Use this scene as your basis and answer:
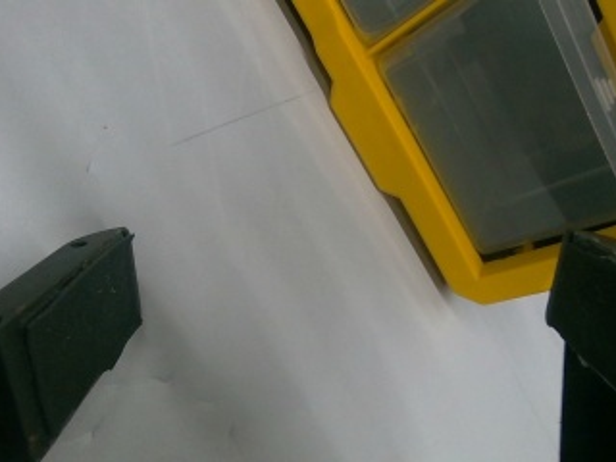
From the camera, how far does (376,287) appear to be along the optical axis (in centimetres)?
18.5

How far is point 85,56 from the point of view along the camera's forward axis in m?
0.117

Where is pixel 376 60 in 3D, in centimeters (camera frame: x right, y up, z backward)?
(3.1, 7.8, -19.1)

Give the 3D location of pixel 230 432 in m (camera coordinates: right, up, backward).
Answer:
(-0.021, -0.055, -0.113)

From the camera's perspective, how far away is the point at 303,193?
16.9cm

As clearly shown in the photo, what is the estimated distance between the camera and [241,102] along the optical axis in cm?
15.9

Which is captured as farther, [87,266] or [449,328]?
[449,328]

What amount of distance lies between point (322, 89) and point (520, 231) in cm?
11.7

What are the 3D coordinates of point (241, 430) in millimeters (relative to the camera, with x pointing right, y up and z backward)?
(-18, -55, -116)

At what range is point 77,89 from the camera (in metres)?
0.112

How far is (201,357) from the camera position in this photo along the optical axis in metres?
0.114

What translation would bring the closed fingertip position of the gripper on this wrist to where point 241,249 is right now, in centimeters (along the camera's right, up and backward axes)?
(-3.0, 0.0, -2.4)

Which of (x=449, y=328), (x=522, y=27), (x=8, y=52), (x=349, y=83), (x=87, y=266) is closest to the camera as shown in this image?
(x=87, y=266)

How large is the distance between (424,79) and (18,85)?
0.504 feet

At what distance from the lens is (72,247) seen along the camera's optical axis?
0.077m

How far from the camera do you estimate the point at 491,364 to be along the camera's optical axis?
0.244 m

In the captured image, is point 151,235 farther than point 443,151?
No

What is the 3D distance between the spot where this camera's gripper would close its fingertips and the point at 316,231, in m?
0.055

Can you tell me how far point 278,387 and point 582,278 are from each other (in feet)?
0.290

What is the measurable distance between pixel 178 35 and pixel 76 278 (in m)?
0.110

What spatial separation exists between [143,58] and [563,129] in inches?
6.35

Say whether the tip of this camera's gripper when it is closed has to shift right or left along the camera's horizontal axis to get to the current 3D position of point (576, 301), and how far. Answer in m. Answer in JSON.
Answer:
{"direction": "right", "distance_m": 0.046}

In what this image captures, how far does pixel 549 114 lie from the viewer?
0.170 metres

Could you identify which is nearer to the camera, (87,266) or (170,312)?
(87,266)

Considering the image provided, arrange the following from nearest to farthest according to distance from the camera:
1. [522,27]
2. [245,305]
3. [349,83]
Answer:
[245,305]
[522,27]
[349,83]

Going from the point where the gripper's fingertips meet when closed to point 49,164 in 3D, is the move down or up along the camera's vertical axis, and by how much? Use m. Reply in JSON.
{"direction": "up", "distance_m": 0.023}

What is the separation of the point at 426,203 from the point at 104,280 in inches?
6.24
